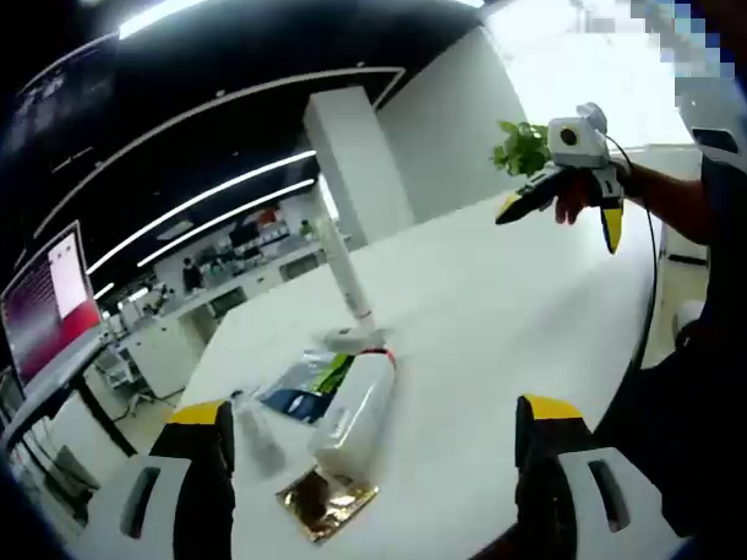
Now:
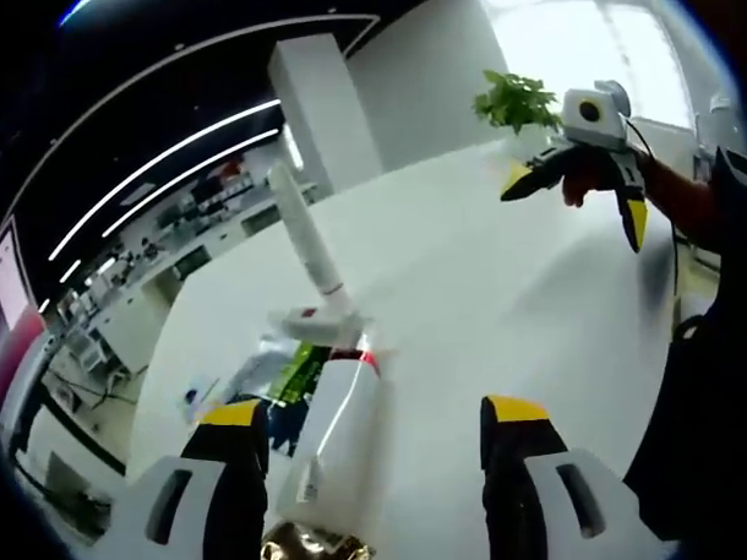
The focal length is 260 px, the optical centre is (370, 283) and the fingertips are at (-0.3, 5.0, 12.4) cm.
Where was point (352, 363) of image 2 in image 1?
[377, 357]
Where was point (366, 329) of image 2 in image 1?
[388, 338]
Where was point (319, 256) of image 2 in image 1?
[355, 288]
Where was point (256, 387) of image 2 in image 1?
[298, 384]
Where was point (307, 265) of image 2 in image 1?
[346, 294]
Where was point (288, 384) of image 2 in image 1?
[324, 381]
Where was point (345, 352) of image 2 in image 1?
[372, 349]
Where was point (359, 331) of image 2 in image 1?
[383, 342]
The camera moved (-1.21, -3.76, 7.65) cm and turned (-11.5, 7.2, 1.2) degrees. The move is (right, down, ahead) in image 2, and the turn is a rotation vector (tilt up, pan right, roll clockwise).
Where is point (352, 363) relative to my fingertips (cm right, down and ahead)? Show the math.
Match in image 1: (377, 357)
Lens distortion: small
Without the rotation = (377, 357) rotated by (11.5, -7.2, -1.2) degrees = (345, 303)
Disparity in y = 303 - 363 = -60 px
Pixels from centre = 303 - 283 = 20 px
Depth = (focal length * move down - pixels from centre * move ahead) / disparity = (260 * (-3.76) - 20 * 7.65) / (-60) = (-977.6 - 153) / (-60) = -1130.6 / (-60) = 18.8 cm
Right of the camera = (x - centre x) * depth / focal length = (352 - 370) * 18.8 / 260 = -1.3 cm
Down from the camera = (y - centre y) * depth / focal length = (363 - 283) * 18.8 / 260 = 5.8 cm
From the fingertips = (right, down, depth) - fingertips = (-1.3, 5.8, 18.8) - (-0.3, 5.0, 12.4) = (-1.0, 0.8, 6.4) cm
If I closed now, would that point be between the fingertips? no
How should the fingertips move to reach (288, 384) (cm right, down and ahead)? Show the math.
Match in image 1: (324, 381)
Lens distortion: small
Without the rotation = (324, 381) rotated by (11.5, -7.2, -1.2) degrees = (294, 328)
Disparity in y = 328 - 384 = -56 px
Pixels from centre = 328 - 283 = 45 px
Depth = (focal length * move down - pixels from centre * move ahead) / disparity = (260 * (-3.76) - 45 * 7.65) / (-56) = (-977.6 - 344.25) / (-56) = -1321.85 / (-56) = 23.6 cm
Right of the camera ~ -8.1 cm
Down from the camera ~ 10.0 cm
From the fingertips = (right, down, depth) - fingertips = (-8.1, 10.0, 23.6) - (-0.3, 5.0, 12.4) = (-7.8, 5.0, 11.2) cm
If I closed now, would that point be between the fingertips? no
